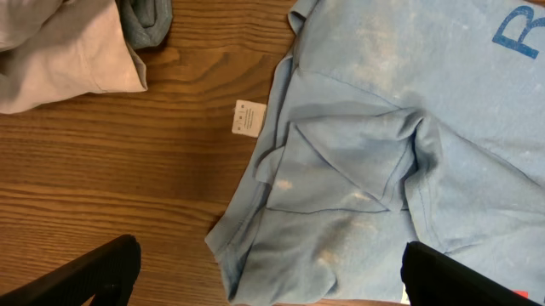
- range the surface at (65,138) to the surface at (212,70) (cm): 14.1
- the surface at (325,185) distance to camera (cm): 19.6
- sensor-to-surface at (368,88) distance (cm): 20.7
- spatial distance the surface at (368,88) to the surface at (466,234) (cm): 13.1
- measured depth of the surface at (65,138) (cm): 23.3
